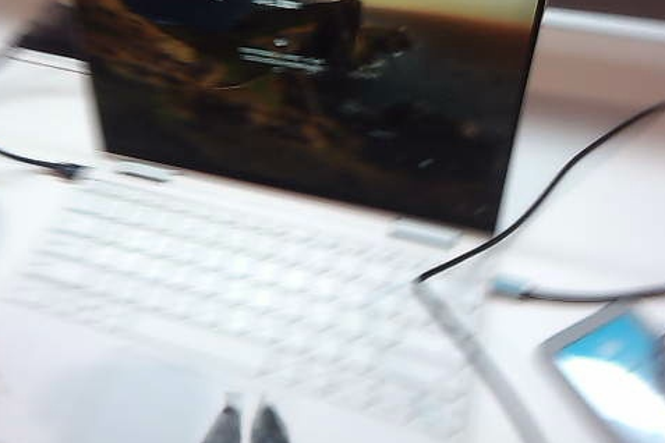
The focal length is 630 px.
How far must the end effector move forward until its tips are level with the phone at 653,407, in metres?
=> Estimated 0.158 metres.
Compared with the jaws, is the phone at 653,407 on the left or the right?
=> It's right for the phone at 653,407.
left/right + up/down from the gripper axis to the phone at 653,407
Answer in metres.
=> Move 0.186 metres to the right and 0.196 metres down.
